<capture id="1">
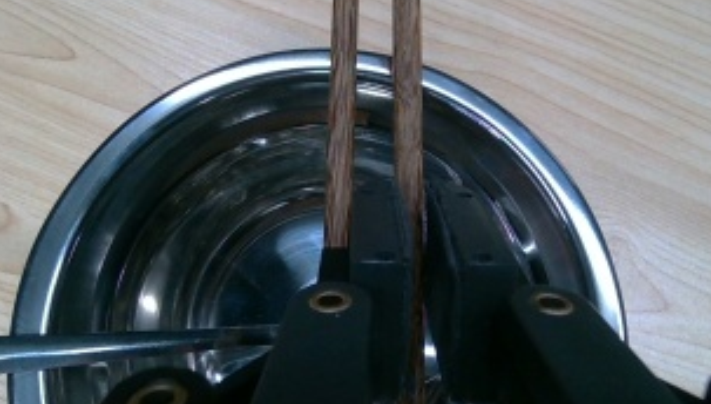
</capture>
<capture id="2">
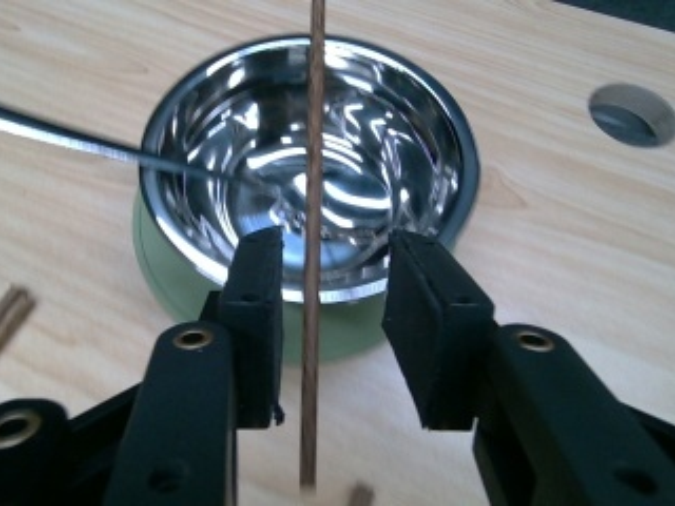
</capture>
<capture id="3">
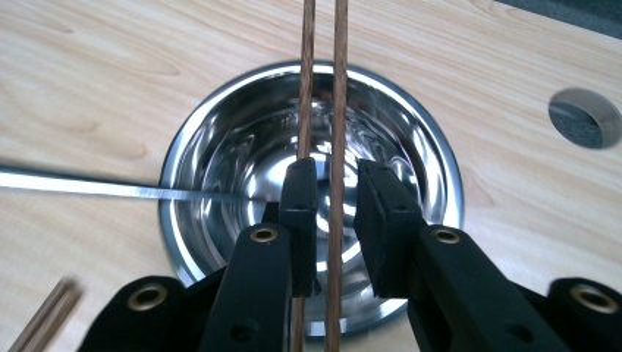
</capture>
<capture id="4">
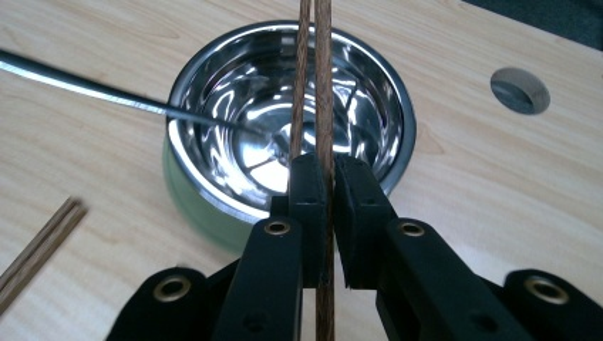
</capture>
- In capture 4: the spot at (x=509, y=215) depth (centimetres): 21.0
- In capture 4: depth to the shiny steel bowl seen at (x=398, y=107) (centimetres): 17.9
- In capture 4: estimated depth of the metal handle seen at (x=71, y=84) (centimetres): 13.7
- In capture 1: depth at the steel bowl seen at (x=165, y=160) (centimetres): 13.5
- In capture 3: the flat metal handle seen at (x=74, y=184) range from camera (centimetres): 20.0
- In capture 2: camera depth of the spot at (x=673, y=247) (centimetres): 24.1
